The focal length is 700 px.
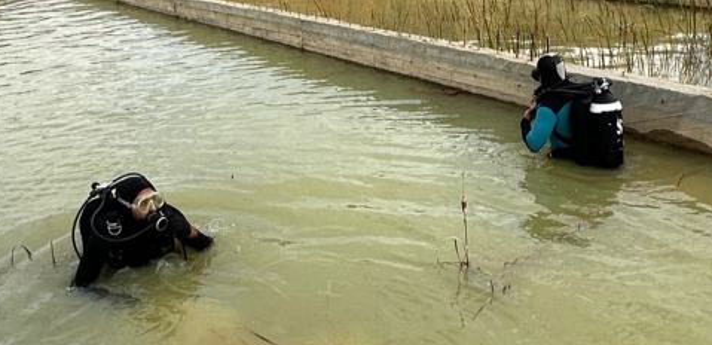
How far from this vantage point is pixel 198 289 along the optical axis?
162 inches

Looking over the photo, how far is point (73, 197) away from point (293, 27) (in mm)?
4620

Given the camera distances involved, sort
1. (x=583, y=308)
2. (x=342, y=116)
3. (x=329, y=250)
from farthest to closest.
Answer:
(x=342, y=116) → (x=329, y=250) → (x=583, y=308)

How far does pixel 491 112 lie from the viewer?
6.54 m

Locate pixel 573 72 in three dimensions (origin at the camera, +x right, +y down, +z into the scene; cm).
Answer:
(189, -87, 605)

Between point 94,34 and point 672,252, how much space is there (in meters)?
9.58

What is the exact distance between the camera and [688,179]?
4.90m

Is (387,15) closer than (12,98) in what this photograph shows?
No

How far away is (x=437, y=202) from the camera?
15.9 feet

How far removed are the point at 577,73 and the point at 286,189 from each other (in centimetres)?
272

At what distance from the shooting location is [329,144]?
235 inches

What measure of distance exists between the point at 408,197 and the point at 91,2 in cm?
1149

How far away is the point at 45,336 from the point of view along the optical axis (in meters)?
3.79

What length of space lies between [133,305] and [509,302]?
2.09 m

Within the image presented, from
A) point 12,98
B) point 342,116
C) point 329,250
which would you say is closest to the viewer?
point 329,250

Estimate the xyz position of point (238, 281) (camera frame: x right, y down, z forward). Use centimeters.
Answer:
(-69, 65, 415)

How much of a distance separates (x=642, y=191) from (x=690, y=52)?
7.52ft

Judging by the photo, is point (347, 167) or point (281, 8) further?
point (281, 8)

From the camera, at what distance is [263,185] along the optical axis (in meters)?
5.33

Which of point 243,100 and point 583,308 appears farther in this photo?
point 243,100

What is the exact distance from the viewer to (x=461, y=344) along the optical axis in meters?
3.43

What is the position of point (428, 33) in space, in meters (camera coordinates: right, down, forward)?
(0.91, -1.73, 8.68)

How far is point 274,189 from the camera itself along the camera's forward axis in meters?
5.25
